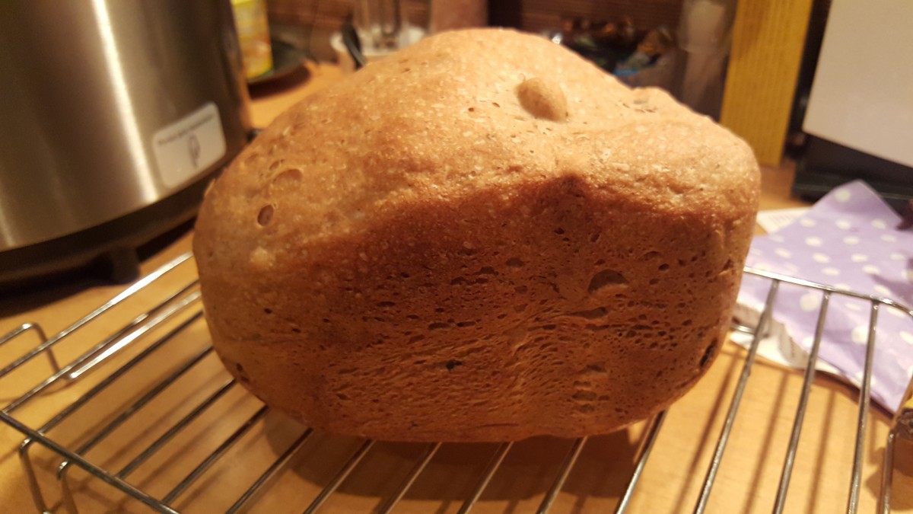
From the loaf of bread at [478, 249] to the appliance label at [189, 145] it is 0.203 meters.
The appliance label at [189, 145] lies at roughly 0.436 meters from the camera.
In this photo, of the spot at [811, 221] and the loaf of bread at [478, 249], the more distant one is the spot at [811, 221].
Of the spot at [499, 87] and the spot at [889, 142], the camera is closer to the spot at [499, 87].
